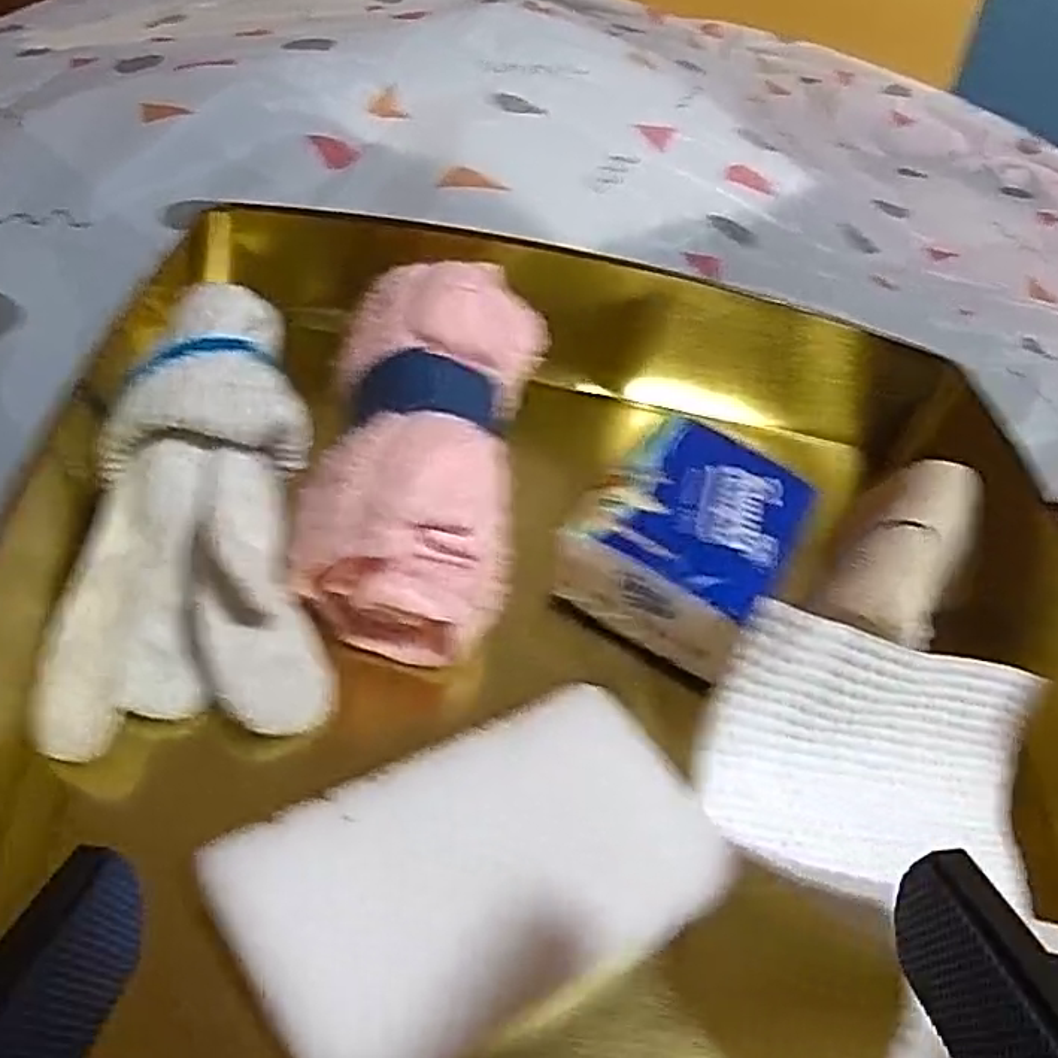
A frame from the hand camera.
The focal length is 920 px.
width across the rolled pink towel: 44mm
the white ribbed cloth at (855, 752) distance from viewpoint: 208mm
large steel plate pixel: no large steel plate in this image
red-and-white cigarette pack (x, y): can't see any red-and-white cigarette pack
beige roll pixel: (908, 536)
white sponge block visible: 1
